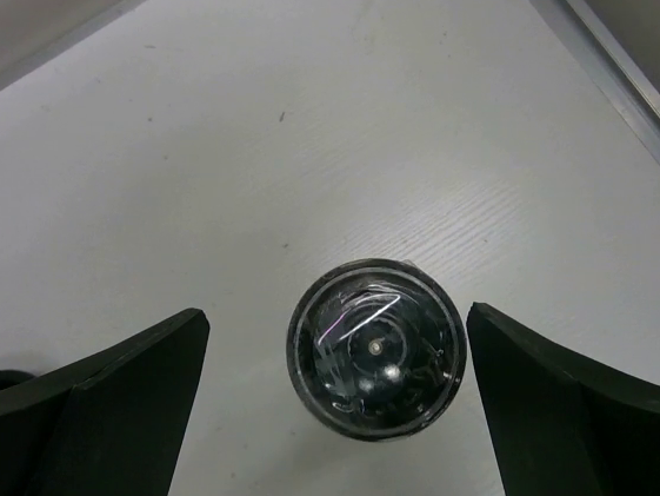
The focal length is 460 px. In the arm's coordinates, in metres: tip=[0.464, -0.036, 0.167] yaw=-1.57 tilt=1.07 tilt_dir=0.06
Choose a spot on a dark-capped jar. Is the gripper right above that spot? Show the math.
Dark-capped jar: pixel (377, 346)
Spot straight below the gripper: (340, 319)
Gap right in the picture ≈ 0.012 m
Gap up in the picture ≈ -0.010 m
Picture right, in the arm's axes = (cos(yaw), sin(yaw)) = (cos(-1.57), sin(-1.57)) = (0.001, -1.000)
Picture up, in the arm's axes = (-sin(yaw), cos(yaw)) = (1.000, 0.001)
Move = gap right × picture right + gap up × picture up = 0.012 × (0.001, -1.000) + (-0.010) × (1.000, 0.001) = (-0.010, -0.012) m
Target = tip + move = (0.464, -0.036) + (-0.010, -0.012) = (0.454, -0.048) m
Length of the move = √((-0.010)² + (-0.012)²) = 0.016 m
Lined up (within 0.02 m)? 0.016 < 0.02, so yes
